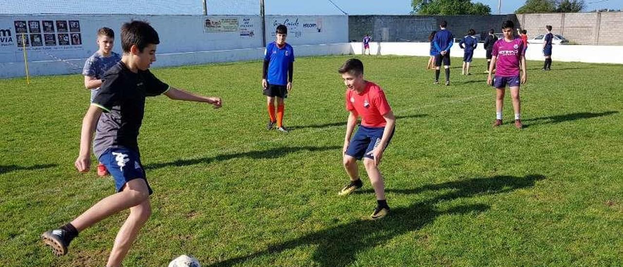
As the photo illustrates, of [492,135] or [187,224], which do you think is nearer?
[187,224]

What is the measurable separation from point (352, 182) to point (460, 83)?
37.9 ft

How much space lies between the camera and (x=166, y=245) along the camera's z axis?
4.24 m

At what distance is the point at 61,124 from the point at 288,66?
15.8ft

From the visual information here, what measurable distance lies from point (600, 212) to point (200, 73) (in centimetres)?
1830

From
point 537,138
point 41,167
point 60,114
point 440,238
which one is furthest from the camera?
point 60,114

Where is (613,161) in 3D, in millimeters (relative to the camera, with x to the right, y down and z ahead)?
(4073, 372, 6617)

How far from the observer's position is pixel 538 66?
69.5 feet

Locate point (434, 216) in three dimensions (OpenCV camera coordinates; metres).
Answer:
(1.21, 0.81, 4.79)

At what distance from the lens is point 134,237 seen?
136 inches

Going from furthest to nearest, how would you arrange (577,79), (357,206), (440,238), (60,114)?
(577,79) → (60,114) → (357,206) → (440,238)

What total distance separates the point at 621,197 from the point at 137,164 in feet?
16.0

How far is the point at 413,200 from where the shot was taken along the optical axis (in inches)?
206

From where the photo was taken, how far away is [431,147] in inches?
298

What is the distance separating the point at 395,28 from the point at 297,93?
94.2 ft

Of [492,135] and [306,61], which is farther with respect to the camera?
[306,61]

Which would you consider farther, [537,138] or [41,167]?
[537,138]

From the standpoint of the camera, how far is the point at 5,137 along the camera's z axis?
873 centimetres

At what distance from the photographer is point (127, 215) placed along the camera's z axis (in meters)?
4.89

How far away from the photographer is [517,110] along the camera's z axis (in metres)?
8.98

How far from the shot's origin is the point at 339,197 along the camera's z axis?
17.7 feet

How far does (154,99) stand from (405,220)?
9846mm

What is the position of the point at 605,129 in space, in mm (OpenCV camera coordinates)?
(5116, -64, 8531)
